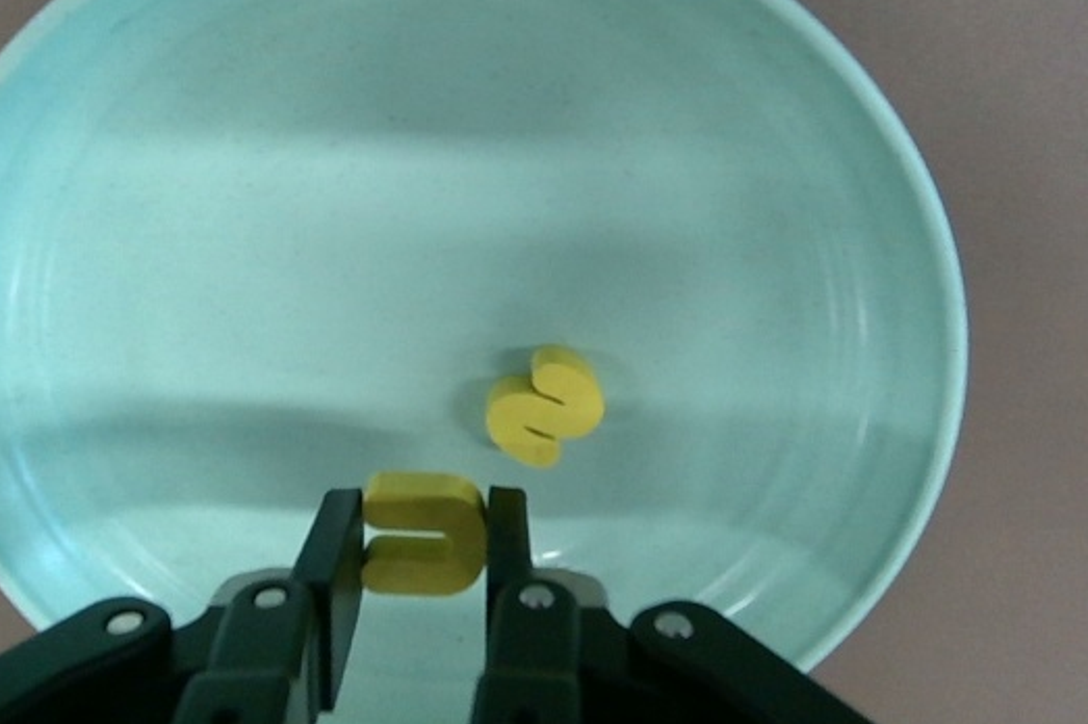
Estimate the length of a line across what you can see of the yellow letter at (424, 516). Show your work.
Real size ≈ 2.2 cm
Opposite edges: (424, 473), (424, 593)
Size in the image = 593 - 473 = 120 px
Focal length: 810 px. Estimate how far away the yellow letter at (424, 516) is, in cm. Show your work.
Distance = focal length * real size / size in the image = 810 * 2.2 / 120 = 14.9 cm
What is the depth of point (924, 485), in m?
0.154
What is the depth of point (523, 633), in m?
0.110
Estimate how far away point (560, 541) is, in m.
0.188
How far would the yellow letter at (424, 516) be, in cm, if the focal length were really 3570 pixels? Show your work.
Distance = focal length * real size / size in the image = 3570 * 2.2 / 120 = 65.5 cm
